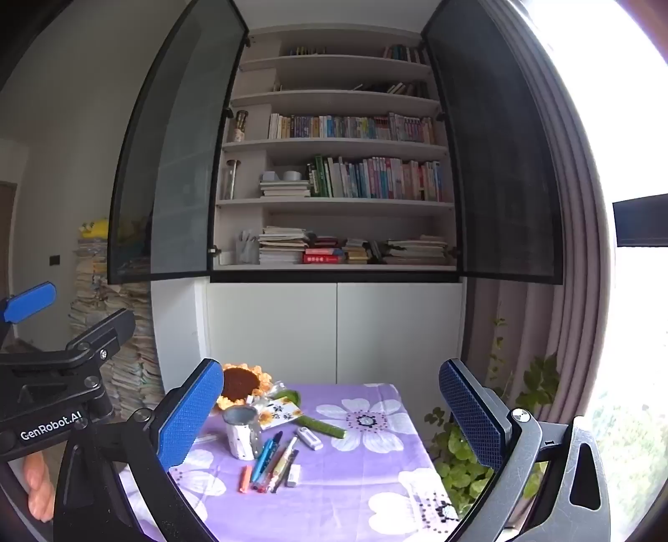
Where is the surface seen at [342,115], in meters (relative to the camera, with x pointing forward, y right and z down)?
(1.094, 0.051, -0.854)

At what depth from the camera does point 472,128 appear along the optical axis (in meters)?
0.78

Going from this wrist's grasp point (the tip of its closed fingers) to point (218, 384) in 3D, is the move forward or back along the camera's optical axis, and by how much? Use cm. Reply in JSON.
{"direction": "back", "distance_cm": 2.7}

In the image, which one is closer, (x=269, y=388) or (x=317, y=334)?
(x=269, y=388)

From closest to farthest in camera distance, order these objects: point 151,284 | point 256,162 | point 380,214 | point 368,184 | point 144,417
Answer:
point 144,417, point 151,284, point 256,162, point 368,184, point 380,214

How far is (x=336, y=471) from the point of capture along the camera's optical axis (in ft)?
1.25

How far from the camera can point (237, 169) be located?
98.3 centimetres

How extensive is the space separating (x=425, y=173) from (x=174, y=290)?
1.20 m

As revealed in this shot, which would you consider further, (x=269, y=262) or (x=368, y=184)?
(x=368, y=184)

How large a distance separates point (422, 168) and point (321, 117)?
545mm

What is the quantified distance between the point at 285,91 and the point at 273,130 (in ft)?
0.66

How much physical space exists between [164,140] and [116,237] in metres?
0.35

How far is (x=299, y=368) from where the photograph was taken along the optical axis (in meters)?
0.97

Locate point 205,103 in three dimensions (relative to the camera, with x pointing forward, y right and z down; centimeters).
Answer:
(74.5, -50.6, -72.5)

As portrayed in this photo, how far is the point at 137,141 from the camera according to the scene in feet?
1.48

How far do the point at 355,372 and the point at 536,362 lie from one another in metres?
0.67

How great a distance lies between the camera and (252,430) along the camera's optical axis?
0.40 meters

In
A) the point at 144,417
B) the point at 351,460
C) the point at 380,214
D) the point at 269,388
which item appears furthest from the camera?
the point at 380,214

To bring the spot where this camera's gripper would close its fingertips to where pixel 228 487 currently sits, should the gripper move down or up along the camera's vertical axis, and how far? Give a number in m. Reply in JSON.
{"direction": "down", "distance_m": 0.308}

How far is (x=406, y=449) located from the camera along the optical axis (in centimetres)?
43.7

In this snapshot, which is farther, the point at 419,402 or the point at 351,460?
the point at 419,402

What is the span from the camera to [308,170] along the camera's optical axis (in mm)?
1064

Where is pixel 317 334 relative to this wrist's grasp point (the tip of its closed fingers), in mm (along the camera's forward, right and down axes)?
(828, -56, 148)

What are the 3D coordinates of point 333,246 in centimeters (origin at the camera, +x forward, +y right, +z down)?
(106.7, 0.5, -16.3)

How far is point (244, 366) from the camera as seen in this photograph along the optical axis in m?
0.72

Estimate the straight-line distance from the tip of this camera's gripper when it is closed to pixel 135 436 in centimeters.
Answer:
10.0

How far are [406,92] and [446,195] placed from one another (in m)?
0.62
